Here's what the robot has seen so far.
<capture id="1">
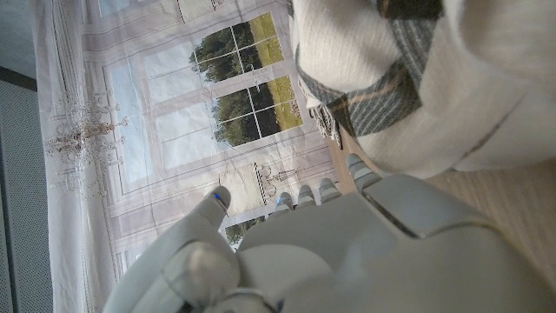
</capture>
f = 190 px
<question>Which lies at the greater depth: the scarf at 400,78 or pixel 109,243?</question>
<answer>Pixel 109,243</answer>
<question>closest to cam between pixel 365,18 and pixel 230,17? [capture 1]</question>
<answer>Pixel 365,18</answer>
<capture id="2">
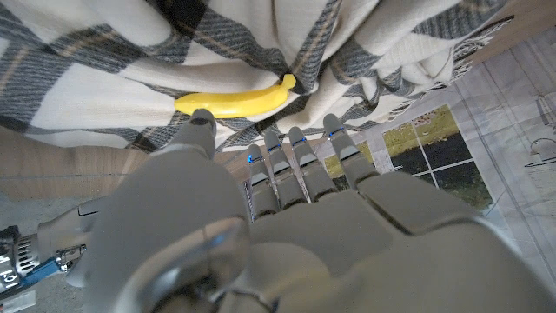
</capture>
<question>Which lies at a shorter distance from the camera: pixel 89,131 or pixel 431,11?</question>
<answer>Pixel 431,11</answer>
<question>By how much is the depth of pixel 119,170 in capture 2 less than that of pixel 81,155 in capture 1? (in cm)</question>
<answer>9.2cm</answer>
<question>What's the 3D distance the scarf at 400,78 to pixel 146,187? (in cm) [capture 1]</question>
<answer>~62.8cm</answer>
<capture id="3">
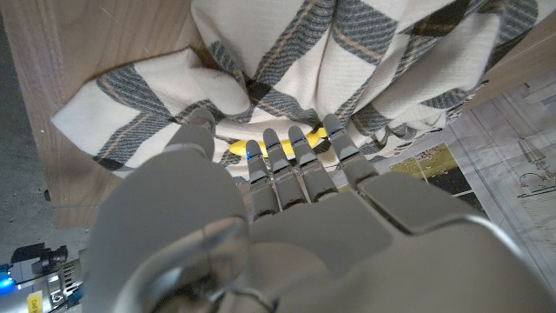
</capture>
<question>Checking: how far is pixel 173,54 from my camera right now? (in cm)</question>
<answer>~19.0cm</answer>
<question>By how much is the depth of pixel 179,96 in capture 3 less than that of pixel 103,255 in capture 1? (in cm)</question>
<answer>31.6cm</answer>
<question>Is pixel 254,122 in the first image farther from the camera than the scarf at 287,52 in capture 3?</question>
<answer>Yes</answer>
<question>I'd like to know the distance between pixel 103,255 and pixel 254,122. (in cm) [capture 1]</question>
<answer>~54.6cm</answer>
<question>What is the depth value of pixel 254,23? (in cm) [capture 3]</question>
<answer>~17.8cm</answer>
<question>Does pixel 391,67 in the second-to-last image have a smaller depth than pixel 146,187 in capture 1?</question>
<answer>Yes</answer>
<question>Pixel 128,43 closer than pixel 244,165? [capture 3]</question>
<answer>Yes</answer>
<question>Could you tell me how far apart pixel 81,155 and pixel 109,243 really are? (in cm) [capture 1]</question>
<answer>~26.0cm</answer>
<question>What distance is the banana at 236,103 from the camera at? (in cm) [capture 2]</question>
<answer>~28.6cm</answer>
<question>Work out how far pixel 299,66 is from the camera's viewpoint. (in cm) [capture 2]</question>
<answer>~21.7cm</answer>
